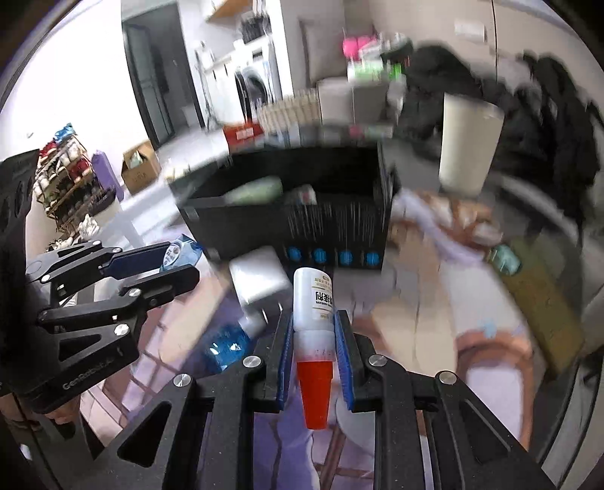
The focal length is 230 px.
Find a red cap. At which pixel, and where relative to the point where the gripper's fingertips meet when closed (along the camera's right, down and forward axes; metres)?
[315,389], offset (0.000, 0.027, -0.027)

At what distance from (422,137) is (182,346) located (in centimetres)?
75.2

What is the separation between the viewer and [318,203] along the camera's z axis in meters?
0.153

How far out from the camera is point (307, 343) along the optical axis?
0.110m

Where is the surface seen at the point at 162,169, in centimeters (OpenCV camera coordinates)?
(-149.3, -92.0, 182.4)

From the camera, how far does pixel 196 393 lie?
0.211 ft

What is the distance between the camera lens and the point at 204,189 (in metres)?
0.212

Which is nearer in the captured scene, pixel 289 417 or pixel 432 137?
pixel 289 417

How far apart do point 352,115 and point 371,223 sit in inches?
29.81

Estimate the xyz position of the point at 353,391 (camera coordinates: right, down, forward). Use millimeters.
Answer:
(14, 44, 69)

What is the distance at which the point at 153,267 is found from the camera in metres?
0.143

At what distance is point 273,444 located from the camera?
0.114m

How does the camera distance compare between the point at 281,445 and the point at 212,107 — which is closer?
the point at 281,445

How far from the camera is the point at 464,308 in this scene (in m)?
0.161

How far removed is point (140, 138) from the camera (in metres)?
1.627

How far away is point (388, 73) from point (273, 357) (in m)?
1.091

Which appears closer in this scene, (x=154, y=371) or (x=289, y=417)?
(x=289, y=417)

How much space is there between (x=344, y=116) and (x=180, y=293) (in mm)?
848
